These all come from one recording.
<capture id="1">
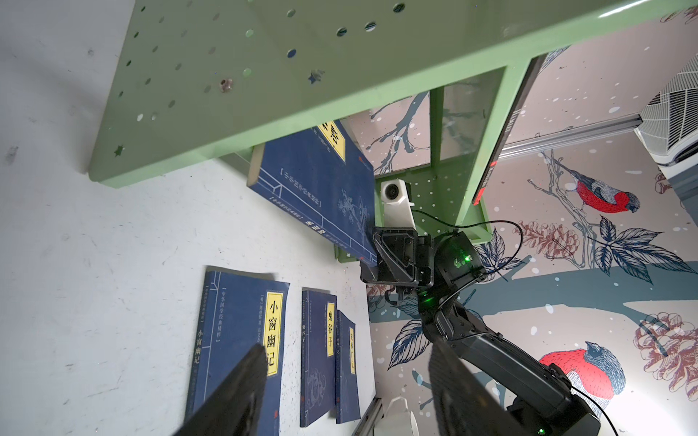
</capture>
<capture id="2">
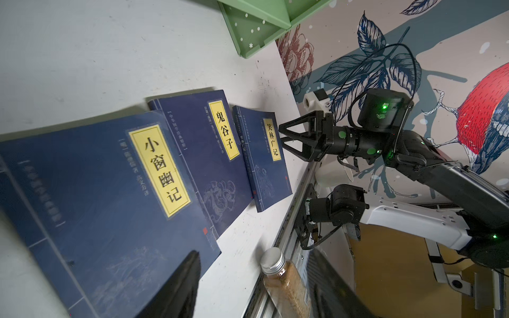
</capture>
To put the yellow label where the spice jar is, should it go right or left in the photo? Right
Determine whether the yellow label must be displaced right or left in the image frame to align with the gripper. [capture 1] Right
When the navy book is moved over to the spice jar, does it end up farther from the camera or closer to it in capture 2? Farther
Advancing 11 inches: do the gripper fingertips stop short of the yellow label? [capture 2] No
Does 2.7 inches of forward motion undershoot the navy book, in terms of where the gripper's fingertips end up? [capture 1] Yes
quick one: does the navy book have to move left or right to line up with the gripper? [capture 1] Right
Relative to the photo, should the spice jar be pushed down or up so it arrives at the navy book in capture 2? Up
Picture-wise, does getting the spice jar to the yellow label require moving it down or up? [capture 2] Up
